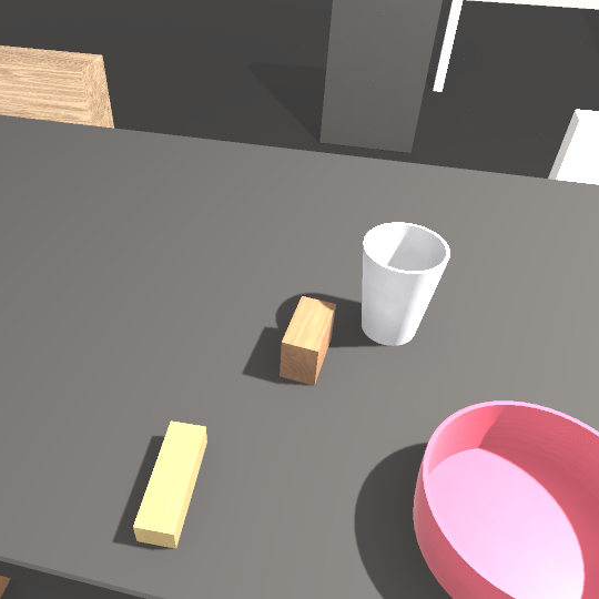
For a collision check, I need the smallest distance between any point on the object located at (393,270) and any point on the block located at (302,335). 2.5 cm
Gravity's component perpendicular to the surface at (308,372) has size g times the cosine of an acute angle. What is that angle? 90 deg
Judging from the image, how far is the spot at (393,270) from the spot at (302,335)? 8.3 cm
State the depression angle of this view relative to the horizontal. 42 deg
